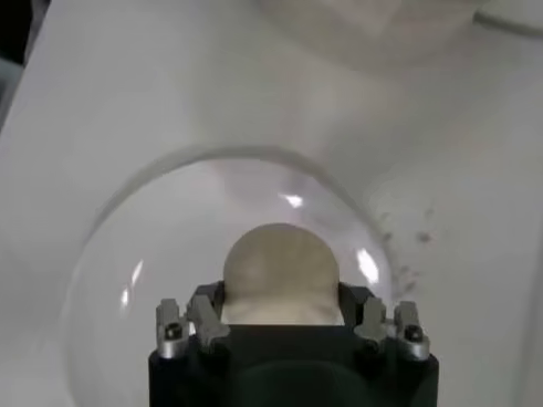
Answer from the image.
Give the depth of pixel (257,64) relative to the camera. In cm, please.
Its depth is about 38.3 centimetres.
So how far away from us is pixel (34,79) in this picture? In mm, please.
The camera is 343 millimetres from pixel (34,79).
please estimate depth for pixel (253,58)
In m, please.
It's 0.383 metres away.
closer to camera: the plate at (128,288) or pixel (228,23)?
The nearer one is the plate at (128,288).
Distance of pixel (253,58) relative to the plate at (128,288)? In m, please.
Roughly 0.260 metres in a straight line.
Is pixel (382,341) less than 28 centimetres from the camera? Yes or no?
Yes
